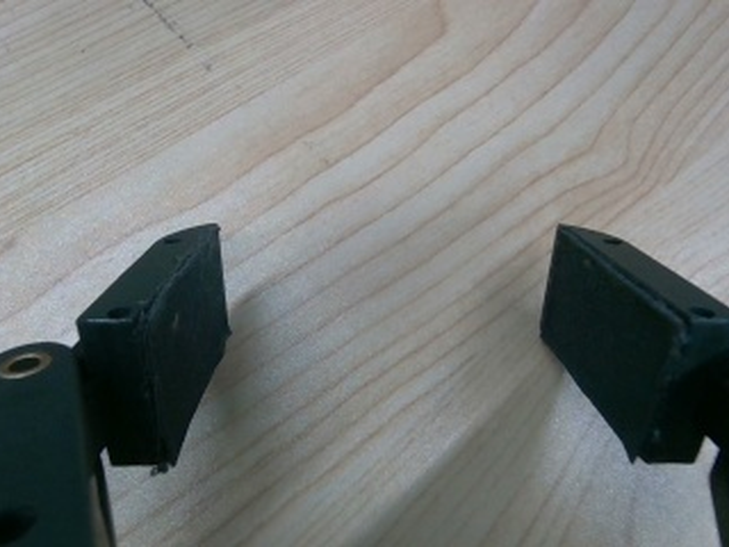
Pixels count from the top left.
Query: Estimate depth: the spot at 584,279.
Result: 81 millimeters
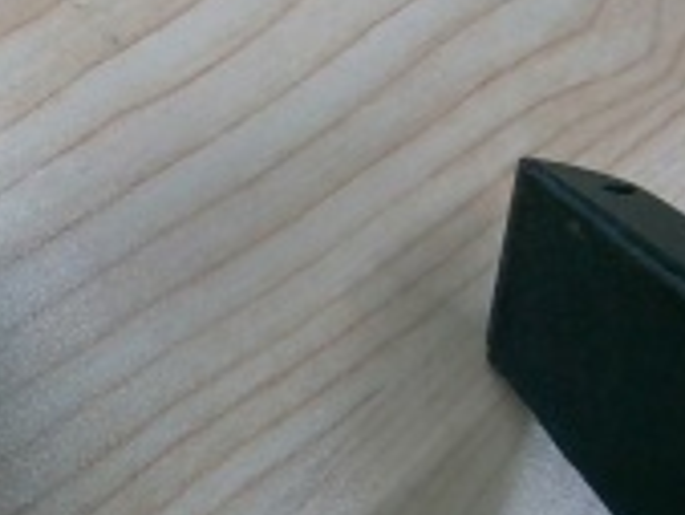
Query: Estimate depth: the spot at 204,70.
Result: 118 millimeters
